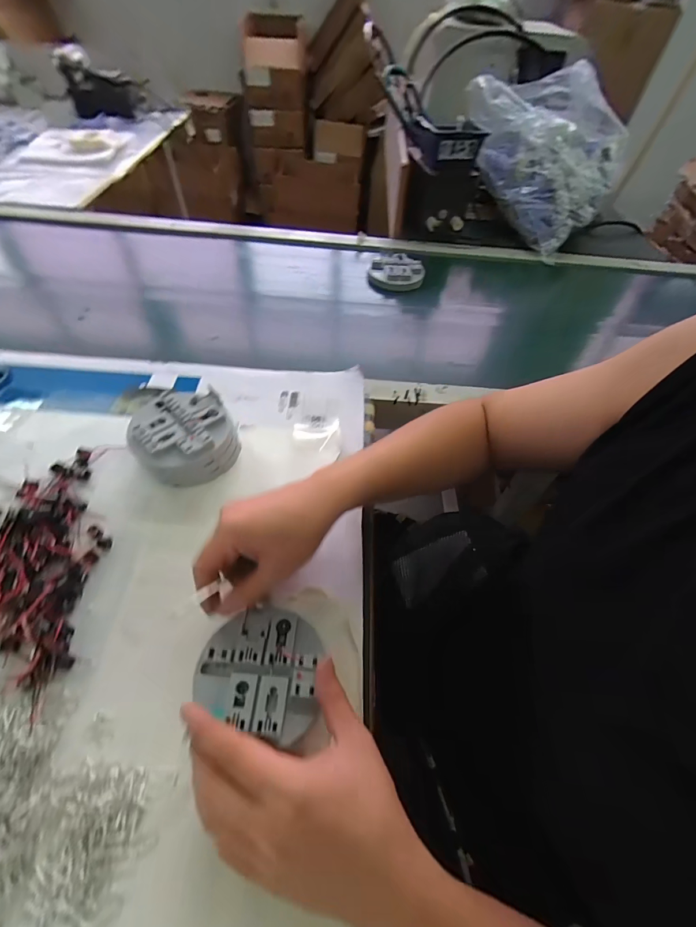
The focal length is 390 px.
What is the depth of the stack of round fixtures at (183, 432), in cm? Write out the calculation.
Opposite edges: (125, 436), (238, 436)
True size ~ 12.4 cm
Size in pixels = 238 - 125 = 113 px
Distance = focal length * true size / size in pixels = 390 * 12.4 / 113 = 42.8 cm
